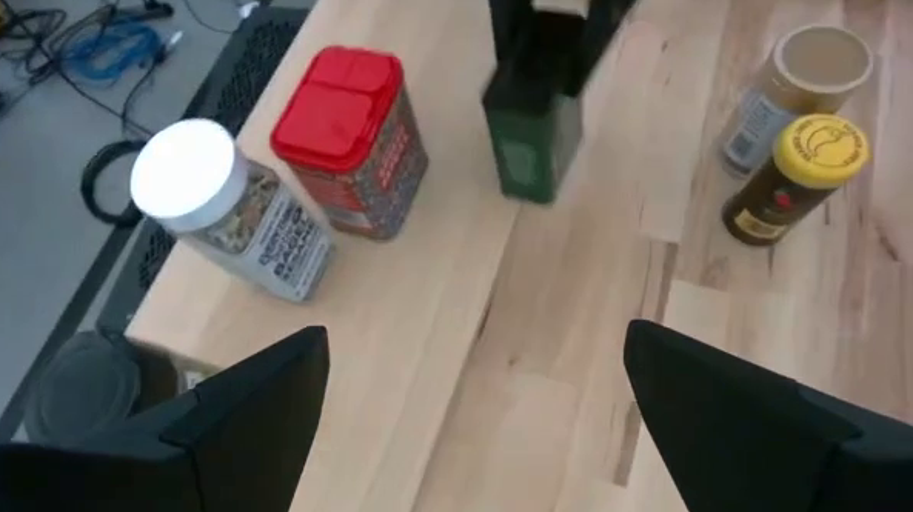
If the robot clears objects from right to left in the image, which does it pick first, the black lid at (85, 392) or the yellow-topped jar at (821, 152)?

The yellow-topped jar

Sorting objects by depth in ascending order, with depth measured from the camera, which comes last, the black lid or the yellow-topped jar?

The yellow-topped jar

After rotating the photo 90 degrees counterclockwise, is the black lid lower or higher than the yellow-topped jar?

Lower

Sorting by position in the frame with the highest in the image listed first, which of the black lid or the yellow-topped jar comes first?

The yellow-topped jar

